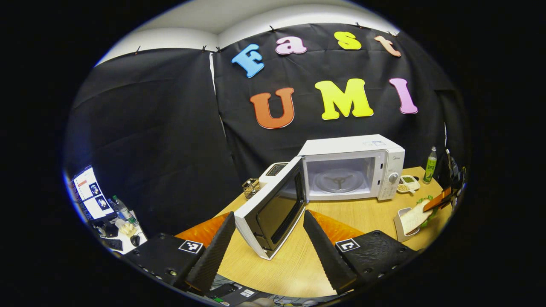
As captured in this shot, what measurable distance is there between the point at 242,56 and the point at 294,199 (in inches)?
44.85

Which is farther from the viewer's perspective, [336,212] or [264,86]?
[264,86]

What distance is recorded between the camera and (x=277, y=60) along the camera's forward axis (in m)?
0.731

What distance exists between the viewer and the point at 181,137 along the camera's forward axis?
717mm

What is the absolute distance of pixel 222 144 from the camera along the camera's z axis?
921 millimetres

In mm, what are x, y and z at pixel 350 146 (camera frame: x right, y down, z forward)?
(296, -38, 452)

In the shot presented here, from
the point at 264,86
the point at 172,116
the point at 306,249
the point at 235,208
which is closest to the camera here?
the point at 306,249

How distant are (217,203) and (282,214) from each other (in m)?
0.716

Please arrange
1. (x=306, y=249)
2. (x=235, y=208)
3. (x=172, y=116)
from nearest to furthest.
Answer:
(x=306, y=249) < (x=235, y=208) < (x=172, y=116)

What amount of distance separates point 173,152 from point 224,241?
0.827 meters

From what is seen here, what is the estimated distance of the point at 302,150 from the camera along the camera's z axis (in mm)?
529

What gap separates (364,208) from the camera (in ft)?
1.309

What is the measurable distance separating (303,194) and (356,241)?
46.0 cm

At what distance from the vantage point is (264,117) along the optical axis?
0.875 m

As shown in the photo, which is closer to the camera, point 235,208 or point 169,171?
point 235,208

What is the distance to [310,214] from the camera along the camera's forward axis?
13.1 centimetres

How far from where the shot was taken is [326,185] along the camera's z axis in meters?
0.561

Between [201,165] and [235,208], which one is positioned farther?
[201,165]

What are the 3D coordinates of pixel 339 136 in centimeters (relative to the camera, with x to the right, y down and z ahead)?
(42.4, -13.4, 77.4)

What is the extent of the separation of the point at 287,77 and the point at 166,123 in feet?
2.796

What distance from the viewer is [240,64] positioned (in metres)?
0.799

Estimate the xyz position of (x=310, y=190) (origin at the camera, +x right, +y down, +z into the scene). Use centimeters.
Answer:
(16.9, 17.4, 55.5)

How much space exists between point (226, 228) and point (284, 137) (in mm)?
810
